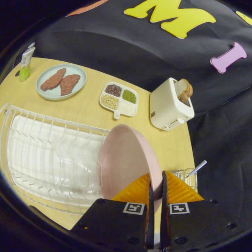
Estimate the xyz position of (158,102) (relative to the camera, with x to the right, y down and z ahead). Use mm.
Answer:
(133, -113, 450)

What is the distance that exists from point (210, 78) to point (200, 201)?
799mm

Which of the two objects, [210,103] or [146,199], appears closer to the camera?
[146,199]

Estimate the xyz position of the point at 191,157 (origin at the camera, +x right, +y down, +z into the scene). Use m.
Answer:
(0.346, 0.202, 0.517)

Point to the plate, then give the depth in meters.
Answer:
(124, 157), 0.222 meters

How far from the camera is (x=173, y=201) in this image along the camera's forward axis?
2.67 inches

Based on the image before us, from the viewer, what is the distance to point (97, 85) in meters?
0.472

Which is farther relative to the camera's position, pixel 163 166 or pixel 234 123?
pixel 234 123

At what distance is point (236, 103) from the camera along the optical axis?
558 millimetres

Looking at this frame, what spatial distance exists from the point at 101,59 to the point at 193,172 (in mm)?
723

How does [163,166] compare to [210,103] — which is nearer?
[163,166]

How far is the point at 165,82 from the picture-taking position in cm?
46.3

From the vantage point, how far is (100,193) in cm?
26.4

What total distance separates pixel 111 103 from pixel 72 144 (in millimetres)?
236

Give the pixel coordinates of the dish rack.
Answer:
(47, 157)

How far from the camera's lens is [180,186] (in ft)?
0.295

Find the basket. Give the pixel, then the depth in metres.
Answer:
(189, 175), 0.317 metres

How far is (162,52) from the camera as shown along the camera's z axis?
43.4cm

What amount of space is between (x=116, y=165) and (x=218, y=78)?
32.26 inches

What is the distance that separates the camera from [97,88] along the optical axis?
0.467 m
